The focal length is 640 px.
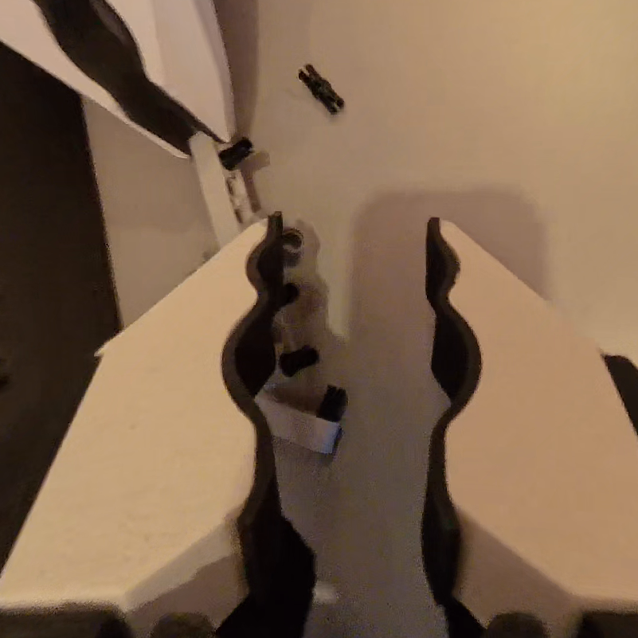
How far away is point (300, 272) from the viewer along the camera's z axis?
0.575 feet

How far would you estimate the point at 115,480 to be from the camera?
7.6 centimetres

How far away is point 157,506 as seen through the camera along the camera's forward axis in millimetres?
73

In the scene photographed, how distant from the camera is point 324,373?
0.171m

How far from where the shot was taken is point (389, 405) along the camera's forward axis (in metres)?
0.164

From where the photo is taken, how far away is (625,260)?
14.8 cm

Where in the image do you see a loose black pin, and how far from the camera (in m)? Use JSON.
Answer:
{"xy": [320, 88], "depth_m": 0.172}

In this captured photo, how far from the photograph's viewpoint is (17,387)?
17.7 centimetres

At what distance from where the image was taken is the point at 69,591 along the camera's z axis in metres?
0.066
